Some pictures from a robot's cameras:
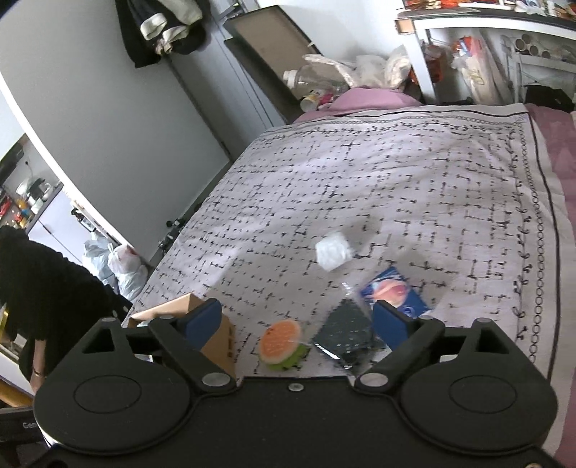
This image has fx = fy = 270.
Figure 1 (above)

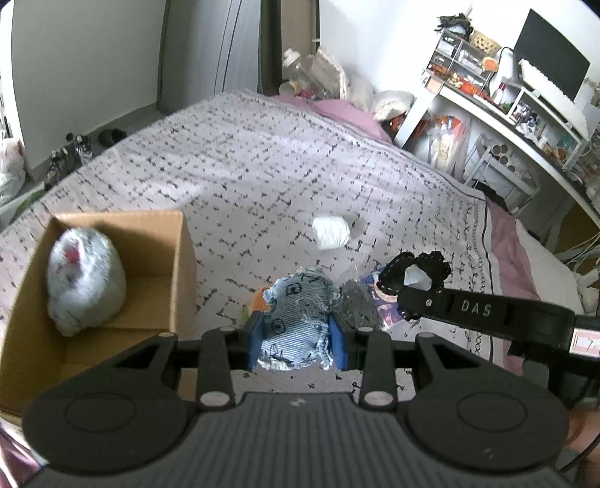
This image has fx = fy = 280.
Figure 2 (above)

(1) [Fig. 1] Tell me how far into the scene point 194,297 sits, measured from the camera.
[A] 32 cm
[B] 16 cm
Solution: A
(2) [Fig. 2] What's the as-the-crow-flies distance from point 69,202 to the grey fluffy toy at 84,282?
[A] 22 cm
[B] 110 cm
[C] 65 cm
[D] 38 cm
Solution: A
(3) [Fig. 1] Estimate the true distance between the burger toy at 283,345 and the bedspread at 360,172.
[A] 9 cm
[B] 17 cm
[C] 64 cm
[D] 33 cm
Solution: D
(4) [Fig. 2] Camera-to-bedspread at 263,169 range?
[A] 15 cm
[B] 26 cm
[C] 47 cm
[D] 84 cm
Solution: C
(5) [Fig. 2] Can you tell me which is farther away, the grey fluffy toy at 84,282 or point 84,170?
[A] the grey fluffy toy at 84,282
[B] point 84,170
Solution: B
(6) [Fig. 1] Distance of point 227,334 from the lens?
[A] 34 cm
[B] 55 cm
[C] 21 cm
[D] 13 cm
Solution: A
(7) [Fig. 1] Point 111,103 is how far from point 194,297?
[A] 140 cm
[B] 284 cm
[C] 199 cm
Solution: A
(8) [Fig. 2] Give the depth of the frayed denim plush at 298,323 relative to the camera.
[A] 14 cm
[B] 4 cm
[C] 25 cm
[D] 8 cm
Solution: A
